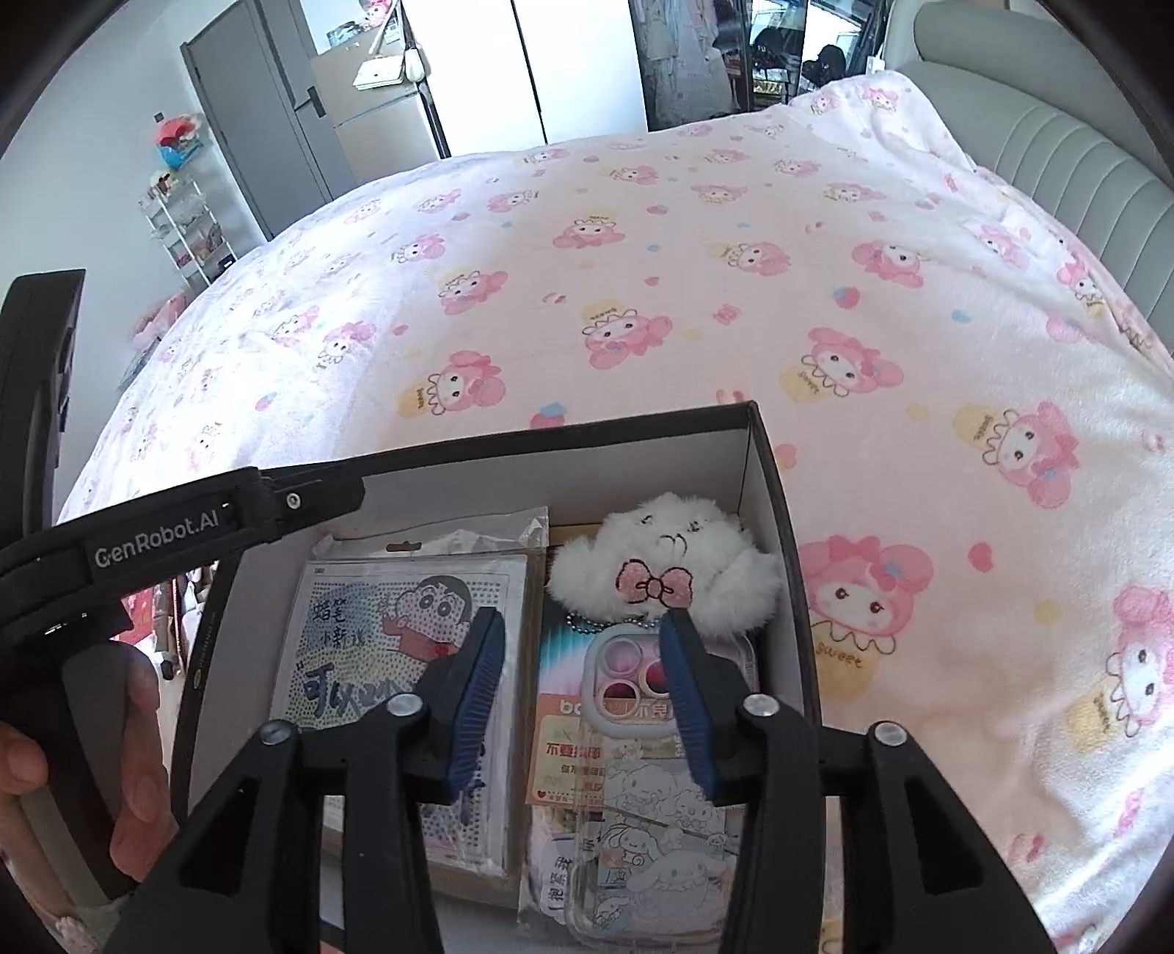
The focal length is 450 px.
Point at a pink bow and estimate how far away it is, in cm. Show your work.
Pixel: (636, 583)
Edges: (616, 579), (690, 587)
Apparent size = √((690 − 616)² + (587 − 579)²) = 74 px
Actual size ≈ 3.3 cm
Distance = focal length × actual size / apparent size = 450 × 3.3 / 74 = 20.1 cm
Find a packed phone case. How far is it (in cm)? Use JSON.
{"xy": [637, 734], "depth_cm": 17.2}
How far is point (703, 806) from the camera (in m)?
0.15
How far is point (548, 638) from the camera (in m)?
0.21
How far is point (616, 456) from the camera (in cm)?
21.5
